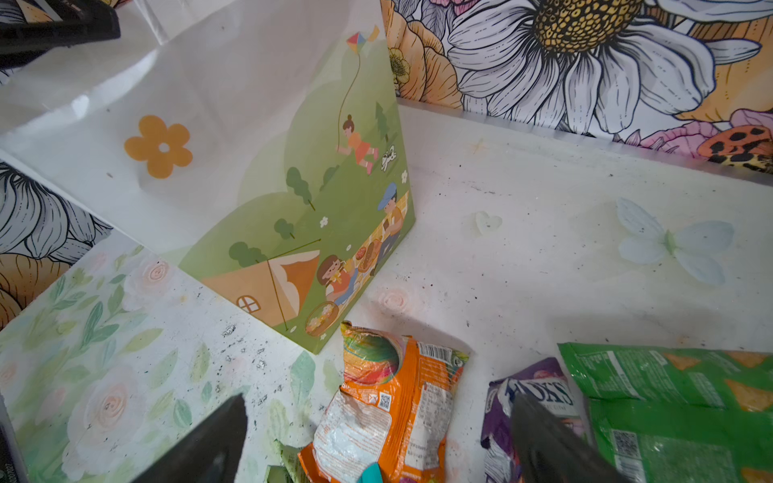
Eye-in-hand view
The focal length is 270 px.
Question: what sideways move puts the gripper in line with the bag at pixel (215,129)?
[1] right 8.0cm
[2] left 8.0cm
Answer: 2

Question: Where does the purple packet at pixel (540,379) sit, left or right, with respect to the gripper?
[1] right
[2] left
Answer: 1

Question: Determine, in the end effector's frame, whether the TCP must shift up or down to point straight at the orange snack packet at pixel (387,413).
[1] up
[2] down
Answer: 2

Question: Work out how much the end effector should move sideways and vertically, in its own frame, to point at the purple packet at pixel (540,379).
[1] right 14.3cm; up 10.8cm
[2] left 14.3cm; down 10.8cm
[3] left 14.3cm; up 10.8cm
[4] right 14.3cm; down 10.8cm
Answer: 4

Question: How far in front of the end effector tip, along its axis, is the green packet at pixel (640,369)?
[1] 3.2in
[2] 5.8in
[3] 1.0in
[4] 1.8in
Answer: 1

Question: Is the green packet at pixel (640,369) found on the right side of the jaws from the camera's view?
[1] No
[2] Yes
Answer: 2

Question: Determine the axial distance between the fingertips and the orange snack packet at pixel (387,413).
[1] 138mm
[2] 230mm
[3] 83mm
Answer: 3

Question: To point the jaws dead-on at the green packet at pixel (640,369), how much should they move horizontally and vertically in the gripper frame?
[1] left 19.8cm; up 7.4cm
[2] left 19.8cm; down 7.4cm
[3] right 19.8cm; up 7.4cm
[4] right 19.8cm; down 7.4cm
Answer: 4

